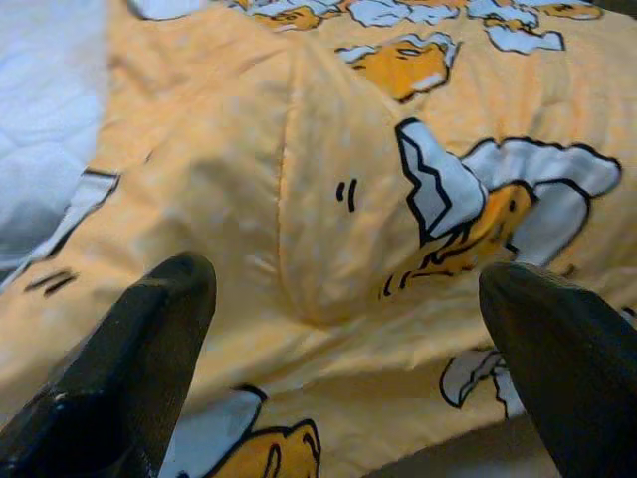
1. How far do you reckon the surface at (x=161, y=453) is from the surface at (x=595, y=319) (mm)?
approximately 79 millimetres
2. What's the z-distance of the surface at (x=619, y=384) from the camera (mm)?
approximately 61 millimetres
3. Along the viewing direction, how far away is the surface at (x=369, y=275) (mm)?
approximately 350 millimetres
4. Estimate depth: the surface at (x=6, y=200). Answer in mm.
approximately 358 millimetres
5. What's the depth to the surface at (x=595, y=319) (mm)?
approximately 68 millimetres
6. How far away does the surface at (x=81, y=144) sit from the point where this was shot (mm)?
approximately 379 millimetres
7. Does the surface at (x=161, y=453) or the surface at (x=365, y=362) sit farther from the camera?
the surface at (x=365, y=362)
